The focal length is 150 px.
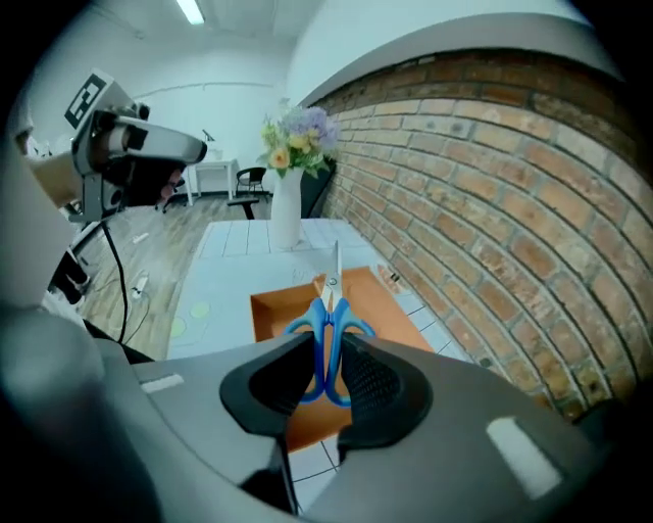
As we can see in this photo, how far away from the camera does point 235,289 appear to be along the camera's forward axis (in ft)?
1.030

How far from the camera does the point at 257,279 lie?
353 mm

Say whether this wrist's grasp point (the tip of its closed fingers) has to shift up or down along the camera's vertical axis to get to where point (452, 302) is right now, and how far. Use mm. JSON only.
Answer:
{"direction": "down", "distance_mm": 60}

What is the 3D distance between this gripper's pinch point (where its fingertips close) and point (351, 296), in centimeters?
18.1

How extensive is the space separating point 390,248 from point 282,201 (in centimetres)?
37.7

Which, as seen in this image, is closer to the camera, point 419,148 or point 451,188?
point 451,188

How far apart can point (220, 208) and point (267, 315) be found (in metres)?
2.695

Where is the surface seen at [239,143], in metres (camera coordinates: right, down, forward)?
(-1.578, -2.056, 2.153)

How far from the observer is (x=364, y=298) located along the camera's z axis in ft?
0.919

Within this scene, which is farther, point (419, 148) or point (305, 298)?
point (419, 148)

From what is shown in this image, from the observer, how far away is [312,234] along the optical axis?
0.571m

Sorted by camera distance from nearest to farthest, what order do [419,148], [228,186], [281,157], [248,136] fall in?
[281,157] < [419,148] < [248,136] < [228,186]

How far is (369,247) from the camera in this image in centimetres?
58.2

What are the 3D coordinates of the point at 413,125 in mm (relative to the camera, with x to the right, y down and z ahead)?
(263, -405, 344)

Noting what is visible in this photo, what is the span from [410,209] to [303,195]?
696 millimetres

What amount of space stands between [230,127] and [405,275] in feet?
11.065

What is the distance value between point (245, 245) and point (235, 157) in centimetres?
294.6

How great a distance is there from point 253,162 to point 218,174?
69.0 centimetres

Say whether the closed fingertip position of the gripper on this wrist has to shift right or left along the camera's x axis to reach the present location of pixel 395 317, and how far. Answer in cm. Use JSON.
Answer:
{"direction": "right", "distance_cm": 13.0}

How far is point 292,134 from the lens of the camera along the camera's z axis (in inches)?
9.29

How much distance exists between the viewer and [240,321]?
26.2 cm

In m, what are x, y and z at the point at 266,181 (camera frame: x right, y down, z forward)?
(-1.202, -1.527, 2.752)

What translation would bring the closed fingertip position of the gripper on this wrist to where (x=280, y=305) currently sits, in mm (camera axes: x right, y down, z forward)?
(-88, 43, 187)

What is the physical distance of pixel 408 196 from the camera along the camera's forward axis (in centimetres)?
41.7

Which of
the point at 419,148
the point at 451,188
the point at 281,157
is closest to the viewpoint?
the point at 281,157

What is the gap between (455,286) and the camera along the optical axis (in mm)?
310

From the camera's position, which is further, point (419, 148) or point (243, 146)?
point (243, 146)
